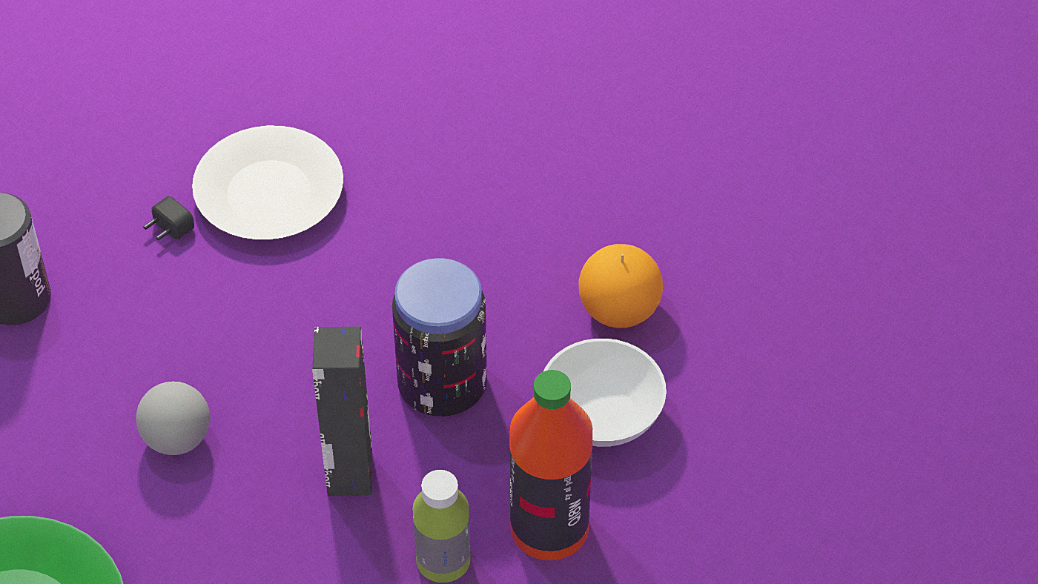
[request] Figure out whether point 178,275 or the bottle @ 550,470 is nearer the camera.
[reply] the bottle @ 550,470
[request] Is the ball @ 173,418 less than 3.5 meters out from the lens? True or false?
[reply] true
[request] How far apart, point to point, are the bowl @ 613,387 and point 0,272, in m? Round it.
[reply] about 0.6 meters
[request] Tell me how far into the scene the bowl @ 613,387 sits, measured from the camera. In m, please. Round it.
[reply] about 2.1 meters
[request] If you stretched a string from the charger @ 171,219 straight to the bottle @ 550,470, how long would it be, in m? Round it.
[reply] about 0.5 meters
[request] What is the distance between the camera and the charger @ 171,219, in m? Round it.
[reply] about 2.2 meters
